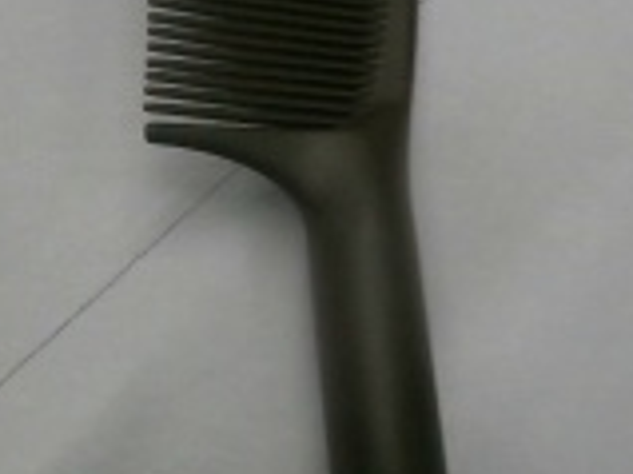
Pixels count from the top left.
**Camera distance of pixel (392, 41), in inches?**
About 6.5 in from the camera.

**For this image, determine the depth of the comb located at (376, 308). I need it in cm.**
About 14.0 cm.

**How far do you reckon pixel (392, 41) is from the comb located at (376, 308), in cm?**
Roughly 5.4 cm in a straight line.

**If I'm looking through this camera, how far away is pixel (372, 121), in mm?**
157 mm from the camera.

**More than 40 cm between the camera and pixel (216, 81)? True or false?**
false

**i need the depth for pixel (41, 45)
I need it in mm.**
161 mm from the camera.

